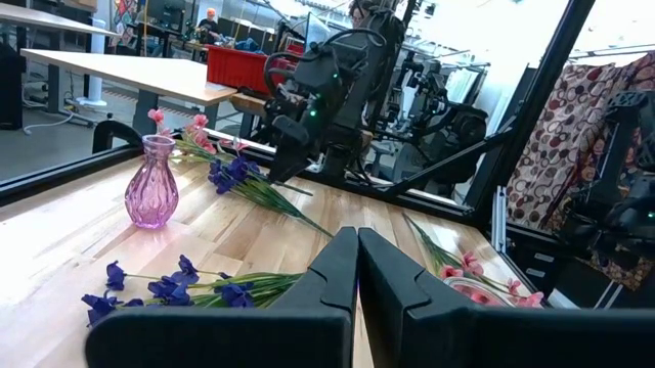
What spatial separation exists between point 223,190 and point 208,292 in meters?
0.247

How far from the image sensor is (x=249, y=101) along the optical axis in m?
1.759

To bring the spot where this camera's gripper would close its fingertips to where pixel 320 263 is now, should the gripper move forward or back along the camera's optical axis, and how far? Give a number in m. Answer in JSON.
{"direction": "back", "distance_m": 0.032}

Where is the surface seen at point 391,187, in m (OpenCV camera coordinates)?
(0.146, 0.002, 0.782)

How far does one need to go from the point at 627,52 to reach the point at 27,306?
392.9cm

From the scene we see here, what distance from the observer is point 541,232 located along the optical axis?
84.3 cm

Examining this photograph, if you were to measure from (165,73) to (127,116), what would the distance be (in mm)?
2057

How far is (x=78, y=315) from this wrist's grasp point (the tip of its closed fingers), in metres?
0.297

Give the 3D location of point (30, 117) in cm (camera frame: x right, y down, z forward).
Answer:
(-274.0, -63.8, 300.0)

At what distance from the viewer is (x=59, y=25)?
2542 millimetres

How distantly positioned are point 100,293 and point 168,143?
0.177m

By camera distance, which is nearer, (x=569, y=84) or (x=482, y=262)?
(x=482, y=262)

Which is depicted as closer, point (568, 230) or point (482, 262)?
point (482, 262)

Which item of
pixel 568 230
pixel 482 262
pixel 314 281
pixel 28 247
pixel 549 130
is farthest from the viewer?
pixel 549 130

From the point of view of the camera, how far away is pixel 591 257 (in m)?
0.800

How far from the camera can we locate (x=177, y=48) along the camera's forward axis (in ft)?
14.598

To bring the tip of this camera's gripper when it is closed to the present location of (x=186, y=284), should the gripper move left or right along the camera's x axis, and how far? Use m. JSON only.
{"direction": "left", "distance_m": 0.146}

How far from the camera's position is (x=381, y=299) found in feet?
0.246

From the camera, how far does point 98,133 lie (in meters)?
0.616

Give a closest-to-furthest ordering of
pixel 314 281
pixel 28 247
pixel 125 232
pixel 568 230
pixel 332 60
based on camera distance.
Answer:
pixel 314 281 < pixel 28 247 < pixel 125 232 < pixel 332 60 < pixel 568 230

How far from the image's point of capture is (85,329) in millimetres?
270

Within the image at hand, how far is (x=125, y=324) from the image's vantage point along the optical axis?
34mm

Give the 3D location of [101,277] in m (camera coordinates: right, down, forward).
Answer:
(-0.226, 0.090, 0.325)

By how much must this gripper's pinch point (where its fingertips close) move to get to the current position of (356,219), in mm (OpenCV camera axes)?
(41, 43, 524)

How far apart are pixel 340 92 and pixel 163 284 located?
370 millimetres

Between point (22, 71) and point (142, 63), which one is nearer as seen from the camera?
point (142, 63)

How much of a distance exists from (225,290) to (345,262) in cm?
25.9
